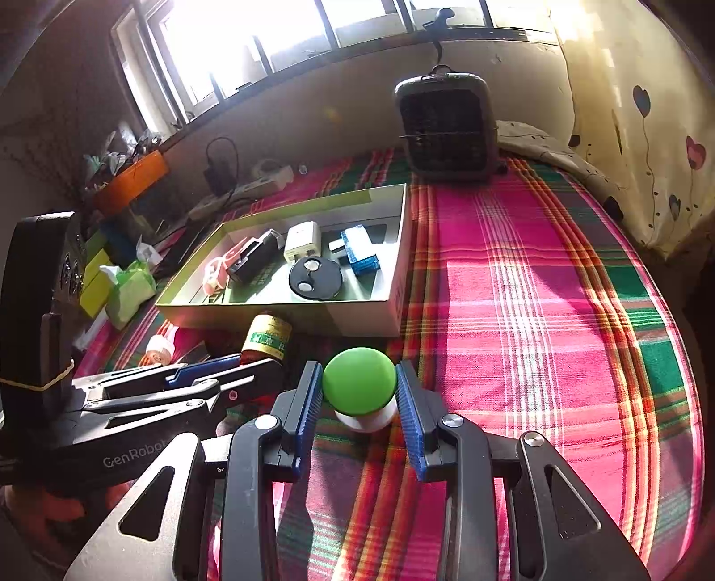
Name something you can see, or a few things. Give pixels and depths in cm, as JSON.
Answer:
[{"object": "green-domed white knob", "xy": [360, 387], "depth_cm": 10.8}, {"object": "plaid-covered bench", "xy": [536, 313], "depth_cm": 14.7}]

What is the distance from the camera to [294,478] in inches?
2.50

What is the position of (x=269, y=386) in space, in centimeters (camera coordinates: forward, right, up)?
(14.2, -4.8, -4.8)

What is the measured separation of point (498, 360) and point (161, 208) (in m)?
0.788

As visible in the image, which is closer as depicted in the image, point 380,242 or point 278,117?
point 380,242

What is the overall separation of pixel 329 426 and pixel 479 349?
0.313ft

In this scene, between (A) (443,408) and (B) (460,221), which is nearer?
(A) (443,408)

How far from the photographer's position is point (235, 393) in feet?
0.386

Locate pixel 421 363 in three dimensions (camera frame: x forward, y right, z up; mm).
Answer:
(152, 38, -36)

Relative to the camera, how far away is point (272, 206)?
0.391m

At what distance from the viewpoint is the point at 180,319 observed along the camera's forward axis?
229 millimetres

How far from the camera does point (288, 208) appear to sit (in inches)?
11.15

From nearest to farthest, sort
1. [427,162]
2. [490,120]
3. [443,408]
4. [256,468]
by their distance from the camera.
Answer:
1. [256,468]
2. [443,408]
3. [490,120]
4. [427,162]

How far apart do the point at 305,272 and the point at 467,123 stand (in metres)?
0.232

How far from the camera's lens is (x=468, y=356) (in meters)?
0.145

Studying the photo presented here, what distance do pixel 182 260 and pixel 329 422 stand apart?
0.363 m

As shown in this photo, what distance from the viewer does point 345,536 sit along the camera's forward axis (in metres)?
0.095

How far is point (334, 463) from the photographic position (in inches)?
4.92
